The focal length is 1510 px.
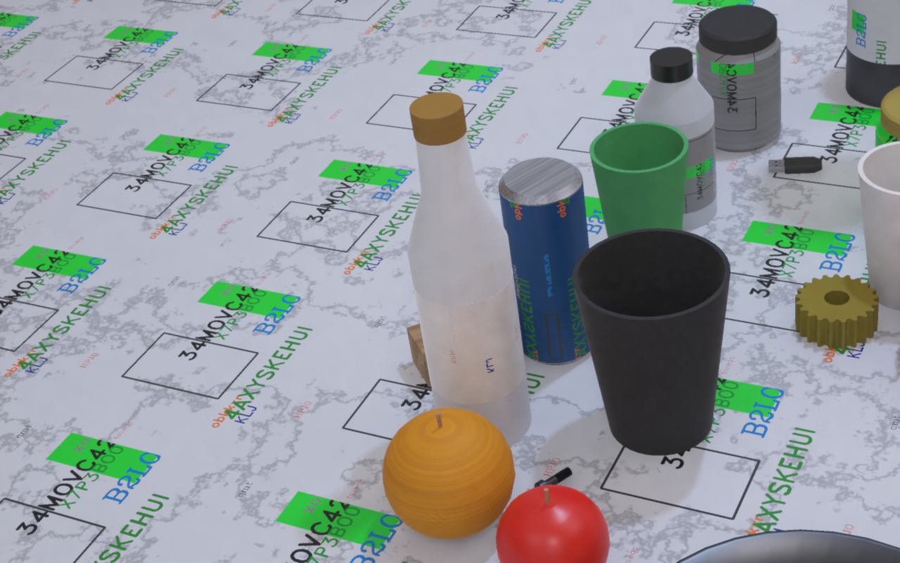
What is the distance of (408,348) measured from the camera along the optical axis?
3.421 feet

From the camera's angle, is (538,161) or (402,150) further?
(402,150)

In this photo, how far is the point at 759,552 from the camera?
820 millimetres

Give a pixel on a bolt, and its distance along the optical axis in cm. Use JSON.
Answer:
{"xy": [555, 478], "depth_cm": 90.8}

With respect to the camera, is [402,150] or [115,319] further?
[402,150]

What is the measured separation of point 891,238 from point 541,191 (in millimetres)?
232

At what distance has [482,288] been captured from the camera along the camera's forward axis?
0.876m

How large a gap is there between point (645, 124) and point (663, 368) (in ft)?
0.802

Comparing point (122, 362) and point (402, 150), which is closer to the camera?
point (122, 362)

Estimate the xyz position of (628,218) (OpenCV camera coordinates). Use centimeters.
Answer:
(12.2, -4.3, 103.3)

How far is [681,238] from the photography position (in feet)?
2.991

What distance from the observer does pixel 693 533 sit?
0.866 metres

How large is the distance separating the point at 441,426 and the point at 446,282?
0.083m

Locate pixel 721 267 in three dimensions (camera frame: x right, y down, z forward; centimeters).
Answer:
(15.9, -0.8, 88.6)

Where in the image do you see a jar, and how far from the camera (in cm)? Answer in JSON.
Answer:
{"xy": [741, 75], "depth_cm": 114.6}

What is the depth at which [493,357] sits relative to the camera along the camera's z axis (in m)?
0.905

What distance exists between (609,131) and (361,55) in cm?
42.6

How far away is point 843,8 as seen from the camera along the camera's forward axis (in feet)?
4.487

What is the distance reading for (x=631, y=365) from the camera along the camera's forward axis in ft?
2.868
